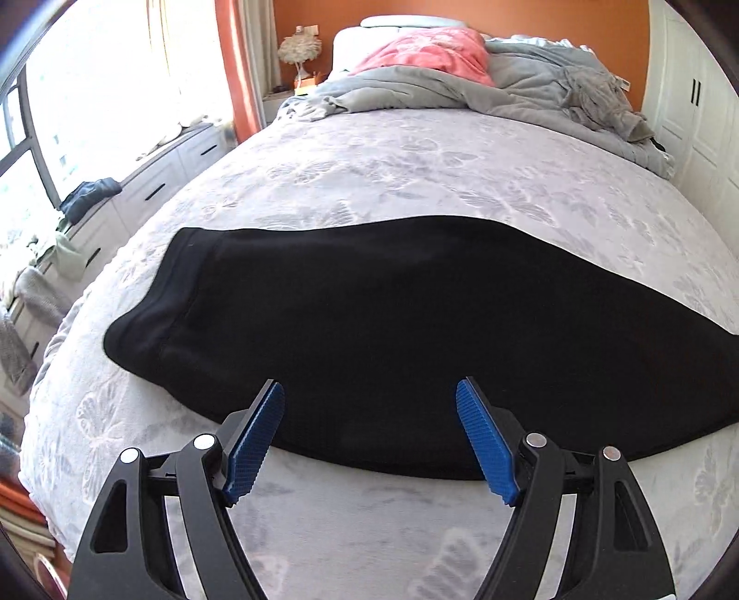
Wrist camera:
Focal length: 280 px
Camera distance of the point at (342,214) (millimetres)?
320mm
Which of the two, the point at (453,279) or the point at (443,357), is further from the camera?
the point at (453,279)
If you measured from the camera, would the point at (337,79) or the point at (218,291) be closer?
the point at (218,291)
